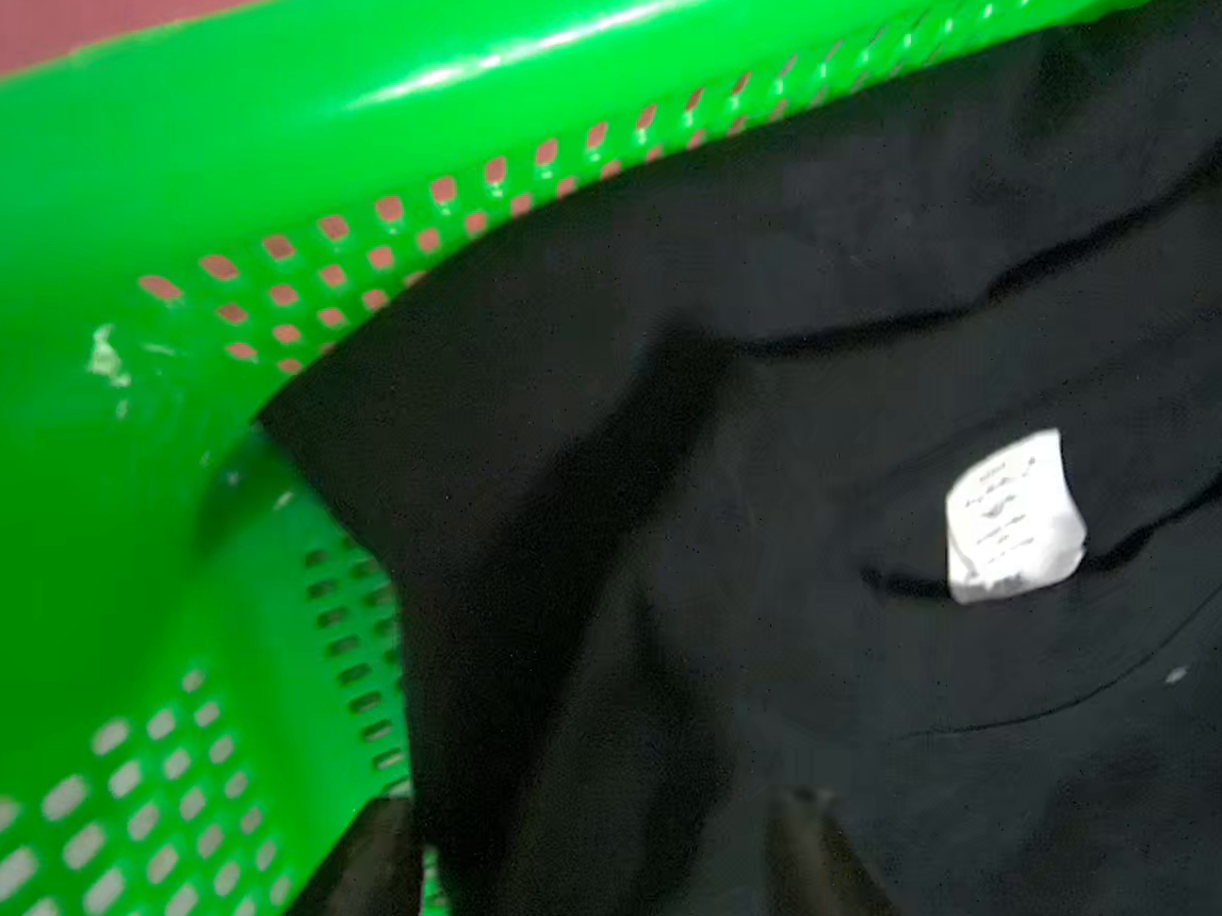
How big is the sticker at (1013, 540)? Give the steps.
Actual size ≈ 2.7 cm
Edges: (989, 456), (1028, 592)
Size in the image = √((1028 − 989)² + (592 − 456)²) = 141 px
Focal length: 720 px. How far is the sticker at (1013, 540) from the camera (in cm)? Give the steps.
Distance = focal length × actual size ÷ size in the image = 720 × 2.7 ÷ 141 = 13.8 cm
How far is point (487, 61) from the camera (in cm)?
7.5
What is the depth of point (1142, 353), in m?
0.133
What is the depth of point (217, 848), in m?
0.127
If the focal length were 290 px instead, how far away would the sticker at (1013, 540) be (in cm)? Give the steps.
Distance = focal length × actual size ÷ size in the image = 290 × 2.7 ÷ 141 = 5.6 cm
